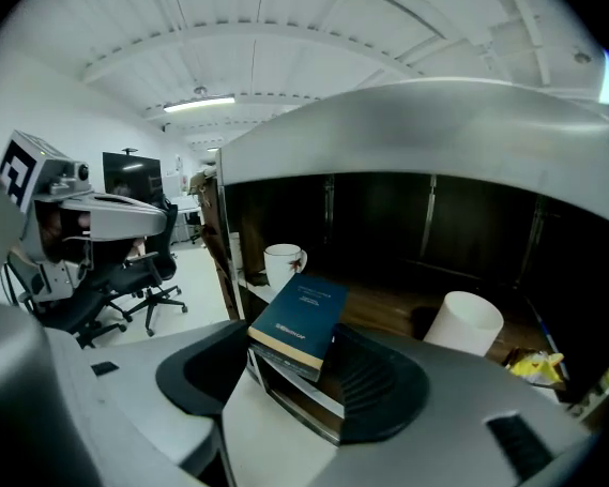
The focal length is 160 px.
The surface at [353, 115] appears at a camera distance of 118 millimetres.
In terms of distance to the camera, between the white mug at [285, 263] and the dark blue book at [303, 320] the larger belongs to the white mug.
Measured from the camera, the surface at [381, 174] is 498 millimetres away.
